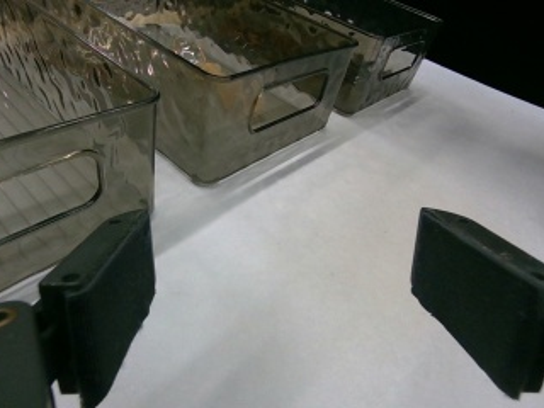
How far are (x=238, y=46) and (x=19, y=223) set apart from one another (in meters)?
0.26

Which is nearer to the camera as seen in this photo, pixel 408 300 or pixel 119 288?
pixel 119 288

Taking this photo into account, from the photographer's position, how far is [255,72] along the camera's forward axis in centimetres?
20.7

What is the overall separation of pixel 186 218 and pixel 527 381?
0.589 ft

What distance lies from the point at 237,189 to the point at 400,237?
0.371ft

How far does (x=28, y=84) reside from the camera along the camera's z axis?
26.9cm

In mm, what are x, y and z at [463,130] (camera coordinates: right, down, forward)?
(201, -78, 395)

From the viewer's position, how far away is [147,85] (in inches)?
6.73

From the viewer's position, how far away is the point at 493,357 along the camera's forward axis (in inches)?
3.08

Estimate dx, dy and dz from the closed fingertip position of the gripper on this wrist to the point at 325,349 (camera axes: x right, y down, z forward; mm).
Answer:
(21, 62, 63)

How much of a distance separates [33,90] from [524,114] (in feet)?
1.76

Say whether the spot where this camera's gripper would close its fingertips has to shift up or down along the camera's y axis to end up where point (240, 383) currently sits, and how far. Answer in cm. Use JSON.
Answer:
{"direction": "down", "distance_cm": 6.9}

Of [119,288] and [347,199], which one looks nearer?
[119,288]

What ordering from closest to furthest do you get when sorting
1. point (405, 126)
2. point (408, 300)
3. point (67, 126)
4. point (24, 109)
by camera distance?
1. point (67, 126)
2. point (408, 300)
3. point (24, 109)
4. point (405, 126)

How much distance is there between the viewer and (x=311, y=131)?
1.029 ft

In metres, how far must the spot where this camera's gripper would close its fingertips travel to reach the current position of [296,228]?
0.12

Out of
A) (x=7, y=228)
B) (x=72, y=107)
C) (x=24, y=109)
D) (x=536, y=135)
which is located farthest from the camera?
(x=536, y=135)

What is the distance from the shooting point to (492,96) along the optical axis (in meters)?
0.50

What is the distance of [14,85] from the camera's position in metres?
0.28

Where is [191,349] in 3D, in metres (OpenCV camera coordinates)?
(-0.036, 0.065, 0.162)

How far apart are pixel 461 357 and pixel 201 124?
18.6 cm

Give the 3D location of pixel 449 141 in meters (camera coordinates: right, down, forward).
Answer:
(0.174, -0.061, 0.369)

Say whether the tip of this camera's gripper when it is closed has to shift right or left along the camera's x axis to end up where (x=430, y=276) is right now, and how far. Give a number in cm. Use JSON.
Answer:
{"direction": "right", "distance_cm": 3.6}

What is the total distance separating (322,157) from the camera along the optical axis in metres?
0.30

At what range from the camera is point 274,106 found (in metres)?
0.34

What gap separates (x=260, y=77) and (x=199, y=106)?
39mm

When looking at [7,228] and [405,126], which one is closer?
[7,228]
